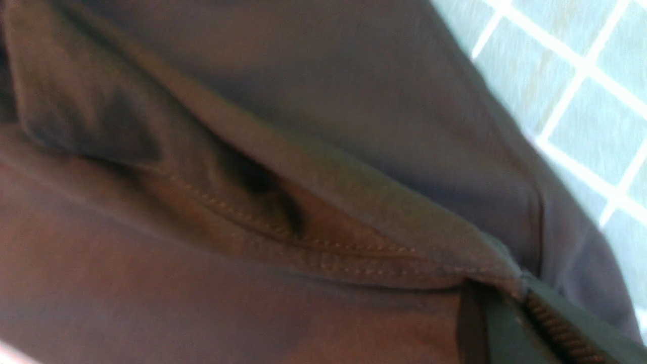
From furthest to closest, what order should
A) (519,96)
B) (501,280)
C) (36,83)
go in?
(519,96) → (36,83) → (501,280)

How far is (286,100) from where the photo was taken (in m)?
0.180

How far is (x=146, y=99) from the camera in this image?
0.168 metres

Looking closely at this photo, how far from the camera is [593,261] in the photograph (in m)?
0.203

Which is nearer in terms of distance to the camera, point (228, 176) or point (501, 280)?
point (501, 280)

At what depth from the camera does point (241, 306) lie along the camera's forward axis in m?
0.184

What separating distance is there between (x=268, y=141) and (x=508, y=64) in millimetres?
114

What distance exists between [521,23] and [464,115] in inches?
2.15

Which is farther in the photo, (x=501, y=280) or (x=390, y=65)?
(x=390, y=65)

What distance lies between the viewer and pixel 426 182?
0.602ft

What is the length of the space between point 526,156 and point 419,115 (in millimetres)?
50

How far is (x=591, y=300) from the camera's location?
0.664 feet

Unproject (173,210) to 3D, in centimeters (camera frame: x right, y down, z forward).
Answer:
(-6.0, 0.8, 17.3)

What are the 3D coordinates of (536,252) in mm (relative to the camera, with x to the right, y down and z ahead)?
(84, 26, 192)

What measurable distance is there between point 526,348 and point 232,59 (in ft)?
0.474

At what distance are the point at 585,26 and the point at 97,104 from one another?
0.677 ft

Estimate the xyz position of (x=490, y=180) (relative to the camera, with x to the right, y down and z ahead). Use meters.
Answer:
(0.064, -0.004, 0.188)

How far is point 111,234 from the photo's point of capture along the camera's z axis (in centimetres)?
18.2

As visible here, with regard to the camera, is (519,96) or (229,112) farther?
(519,96)

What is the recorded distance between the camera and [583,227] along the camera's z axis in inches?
7.89

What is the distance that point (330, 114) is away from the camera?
181 millimetres

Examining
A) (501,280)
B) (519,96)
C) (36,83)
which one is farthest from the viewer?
(519,96)

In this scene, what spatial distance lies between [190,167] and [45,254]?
2.78 inches
